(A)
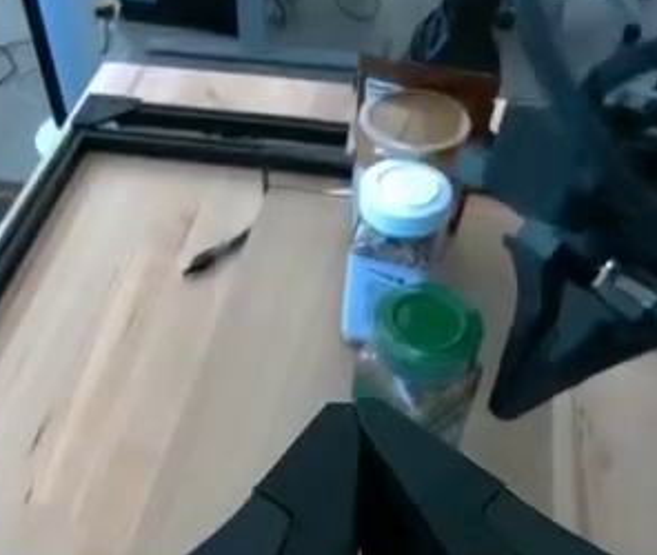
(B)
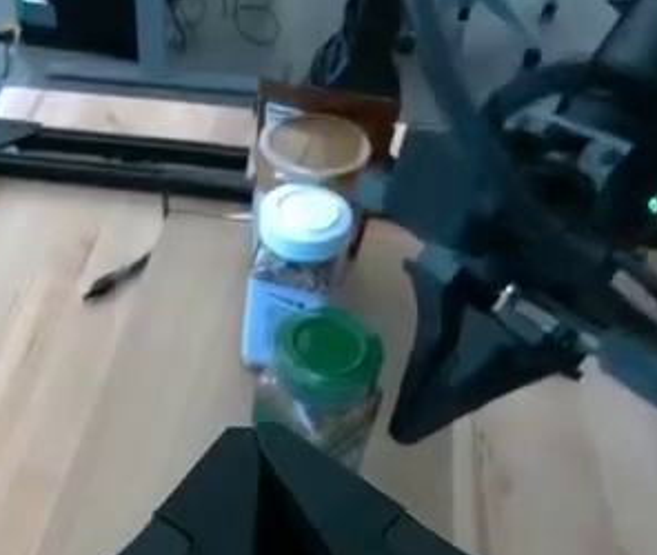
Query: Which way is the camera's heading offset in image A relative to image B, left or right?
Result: left
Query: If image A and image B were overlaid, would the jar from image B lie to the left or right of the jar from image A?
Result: left
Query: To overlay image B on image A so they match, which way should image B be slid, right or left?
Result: right
